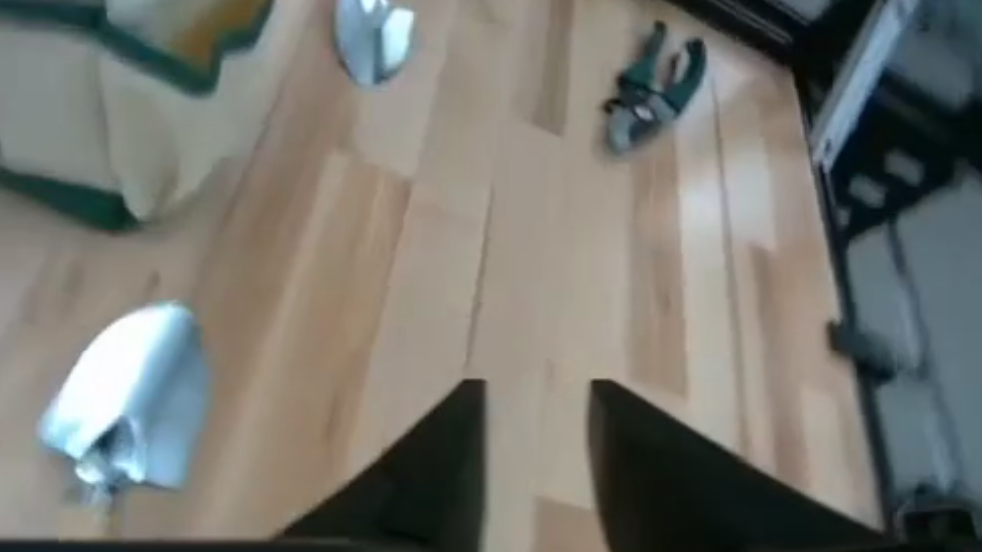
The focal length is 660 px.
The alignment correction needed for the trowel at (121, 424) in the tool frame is 14 centimeters left and 7 centimeters down.
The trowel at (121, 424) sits 19 centimeters from the gripper's fingertips.
